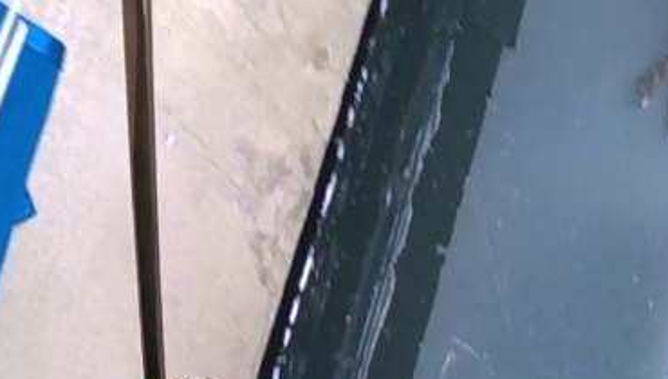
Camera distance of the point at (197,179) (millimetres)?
368mm.
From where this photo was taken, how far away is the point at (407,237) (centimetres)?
47.6cm.
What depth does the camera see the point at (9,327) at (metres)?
0.299m.
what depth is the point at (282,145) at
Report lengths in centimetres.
41.0cm.
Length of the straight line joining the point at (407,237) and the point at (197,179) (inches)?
6.1in.
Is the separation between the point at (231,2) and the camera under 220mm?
No.
